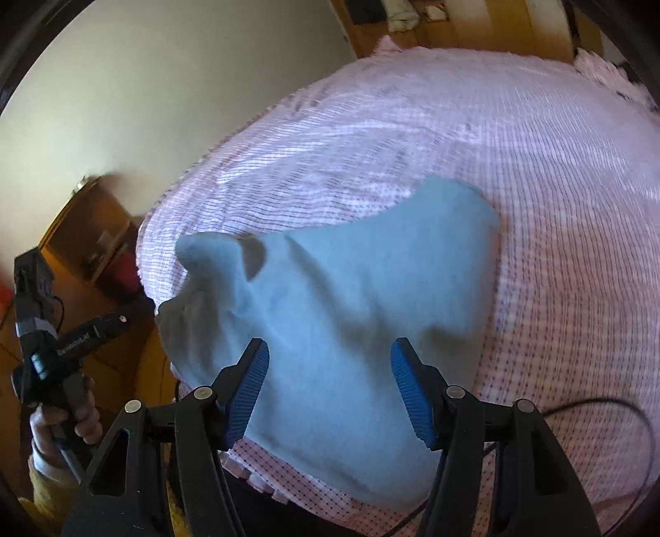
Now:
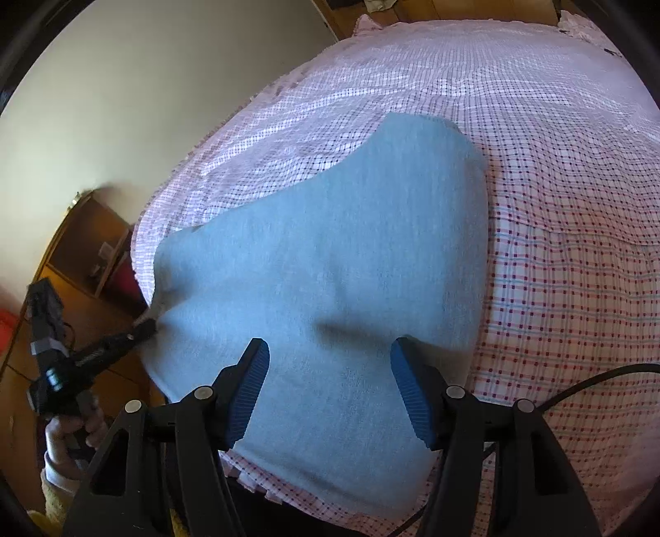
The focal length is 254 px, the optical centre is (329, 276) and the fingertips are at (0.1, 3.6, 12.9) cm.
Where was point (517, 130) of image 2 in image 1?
[525, 191]
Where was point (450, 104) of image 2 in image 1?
[468, 154]
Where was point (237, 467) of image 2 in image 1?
[249, 468]
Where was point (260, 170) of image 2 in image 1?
[284, 193]
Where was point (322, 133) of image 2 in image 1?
[347, 165]
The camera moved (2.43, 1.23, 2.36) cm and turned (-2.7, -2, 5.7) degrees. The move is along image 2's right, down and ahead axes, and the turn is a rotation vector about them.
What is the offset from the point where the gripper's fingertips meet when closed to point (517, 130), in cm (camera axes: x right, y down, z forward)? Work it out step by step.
Match in image 1: (525, 191)
Lens distortion: too large to triangulate
Depth by eye: about 13.3 cm
Right of the camera: about 14.9 cm
Down from the camera: about -11.5 cm
Offset = (right, down, depth) - fingertips = (14.9, -11.5, 13.3) - (0.1, 3.6, 12.9) = (14.8, -15.1, 0.4) cm
If I closed now, would that point be between the fingertips? no
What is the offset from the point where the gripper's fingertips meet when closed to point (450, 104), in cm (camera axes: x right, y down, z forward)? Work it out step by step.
Match in image 1: (468, 154)
Lens distortion: too large to triangulate
Depth by eye: about 18.3 cm
Right of the camera: about 11.7 cm
Down from the camera: about -16.6 cm
Offset = (right, down, depth) - fingertips = (11.7, -16.6, 18.3) - (0.1, 3.6, 12.9) = (11.6, -20.2, 5.4) cm
If I closed now, would that point be between the fingertips? no
